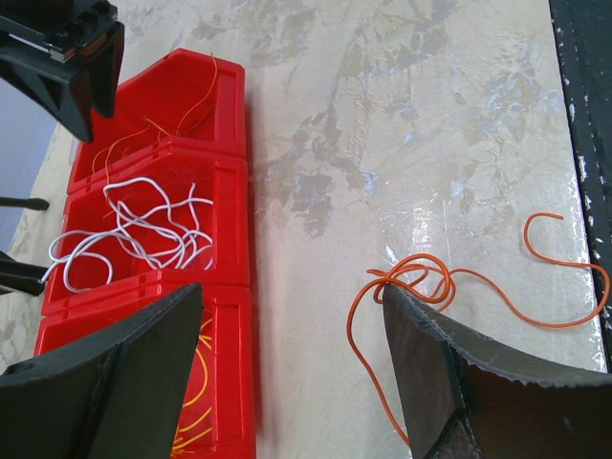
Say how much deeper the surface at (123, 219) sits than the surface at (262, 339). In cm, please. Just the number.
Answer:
6.9
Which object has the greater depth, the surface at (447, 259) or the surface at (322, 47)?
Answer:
surface at (322, 47)
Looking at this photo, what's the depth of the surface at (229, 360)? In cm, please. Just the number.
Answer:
26.3
